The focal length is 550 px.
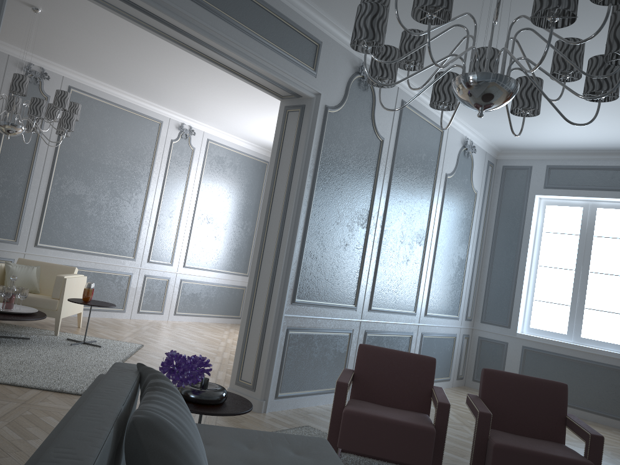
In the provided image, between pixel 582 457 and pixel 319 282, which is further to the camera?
pixel 319 282

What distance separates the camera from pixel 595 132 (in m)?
5.26

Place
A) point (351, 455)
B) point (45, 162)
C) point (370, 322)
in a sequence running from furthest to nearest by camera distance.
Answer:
point (45, 162)
point (370, 322)
point (351, 455)

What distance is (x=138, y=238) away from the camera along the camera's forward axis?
23.1 feet

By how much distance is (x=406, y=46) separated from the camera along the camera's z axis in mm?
2299

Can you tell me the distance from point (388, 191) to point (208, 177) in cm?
381

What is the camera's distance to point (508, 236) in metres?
6.29

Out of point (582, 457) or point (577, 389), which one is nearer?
point (582, 457)

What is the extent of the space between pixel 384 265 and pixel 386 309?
1.31 ft

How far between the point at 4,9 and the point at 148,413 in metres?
2.03

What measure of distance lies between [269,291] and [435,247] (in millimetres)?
2268

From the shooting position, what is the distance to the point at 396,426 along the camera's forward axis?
2640mm

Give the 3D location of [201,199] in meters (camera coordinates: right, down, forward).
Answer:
(-1.53, -0.47, 7.78)

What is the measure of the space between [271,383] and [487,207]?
12.3 ft

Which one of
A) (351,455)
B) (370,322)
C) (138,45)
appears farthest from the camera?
(138,45)

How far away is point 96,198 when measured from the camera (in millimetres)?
6555

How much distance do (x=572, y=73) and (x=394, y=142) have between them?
252 cm

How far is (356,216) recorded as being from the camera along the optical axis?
438 centimetres

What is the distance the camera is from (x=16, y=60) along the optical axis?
18.8 feet

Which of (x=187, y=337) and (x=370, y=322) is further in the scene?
(x=187, y=337)

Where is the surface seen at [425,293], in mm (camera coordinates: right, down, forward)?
(1127, 595, 5403)

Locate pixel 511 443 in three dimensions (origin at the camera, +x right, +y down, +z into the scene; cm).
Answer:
(93, 97, 257)

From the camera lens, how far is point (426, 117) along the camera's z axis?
16.7ft
